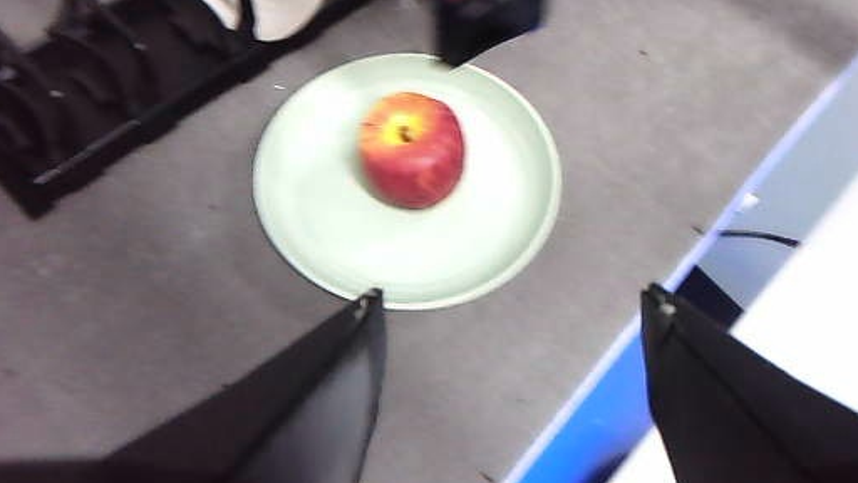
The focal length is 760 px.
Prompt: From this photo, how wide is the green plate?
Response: 20.1 cm wide.

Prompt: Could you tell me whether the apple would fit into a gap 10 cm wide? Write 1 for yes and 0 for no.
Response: 1

